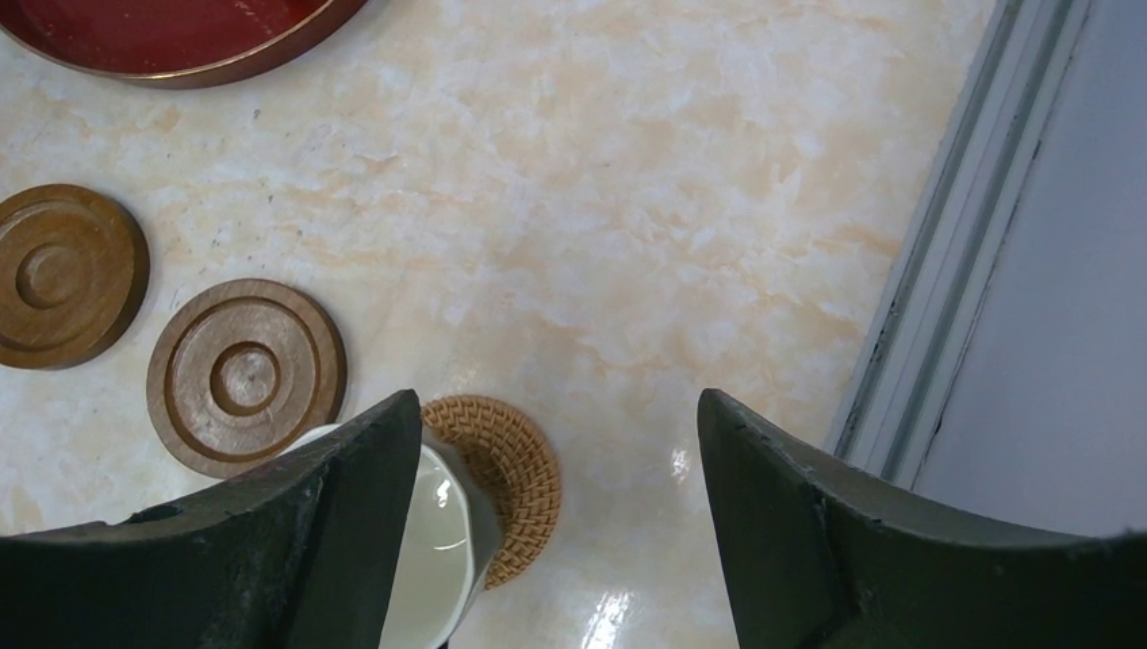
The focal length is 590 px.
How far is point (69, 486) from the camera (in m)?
0.322
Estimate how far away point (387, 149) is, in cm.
34.3
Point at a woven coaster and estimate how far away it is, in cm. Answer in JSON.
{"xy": [513, 475], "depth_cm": 30.3}
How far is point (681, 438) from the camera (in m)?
0.305
